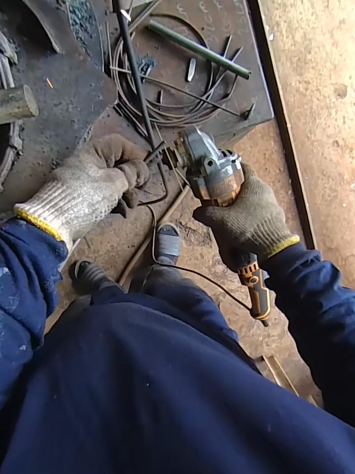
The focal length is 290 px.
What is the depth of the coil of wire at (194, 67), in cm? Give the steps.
Edges: (111, 75), (238, 76)
True span ≈ 29.5 cm
Apparent span = √((238 − 111)² + (76 − 75)²) = 127 px
Depth = focal length × true span / apparent span = 290 × 29.5 / 127 = 67.4 cm
